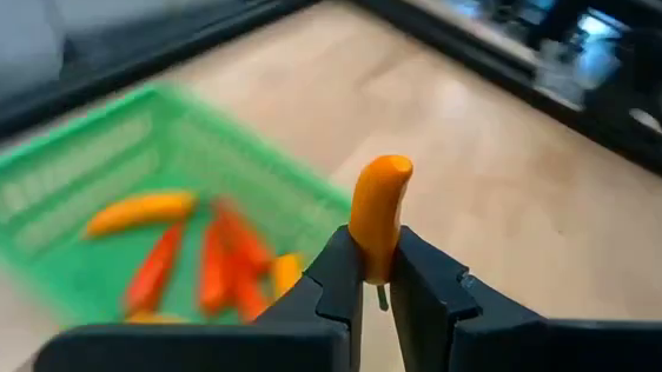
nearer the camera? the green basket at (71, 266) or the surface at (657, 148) The green basket at (71, 266).
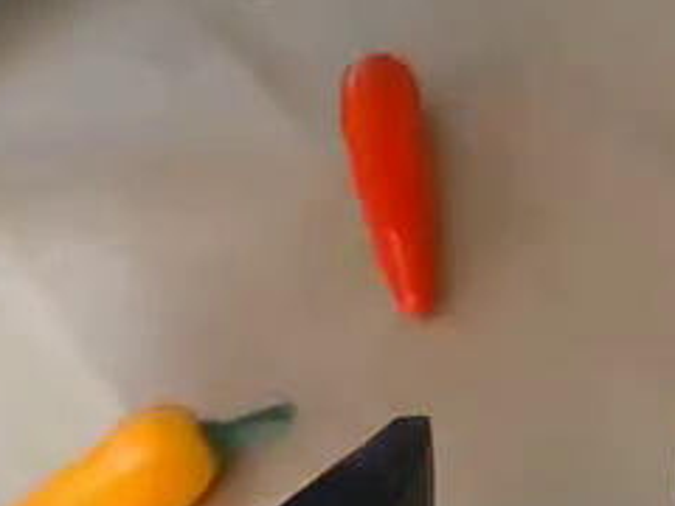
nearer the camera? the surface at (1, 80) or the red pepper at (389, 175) The red pepper at (389, 175).
